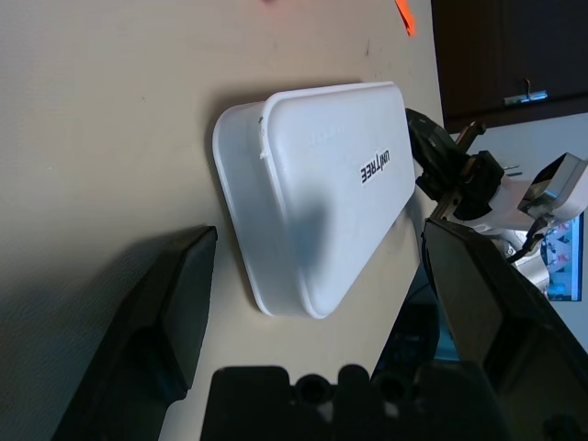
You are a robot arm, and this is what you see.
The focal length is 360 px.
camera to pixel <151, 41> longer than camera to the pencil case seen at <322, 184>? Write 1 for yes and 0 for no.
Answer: 0
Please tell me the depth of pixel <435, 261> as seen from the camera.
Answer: Its depth is about 11.3 centimetres.
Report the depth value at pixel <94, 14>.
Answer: Depth: 9.9 centimetres.
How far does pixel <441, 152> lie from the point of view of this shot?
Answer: Depth: 33.7 centimetres.
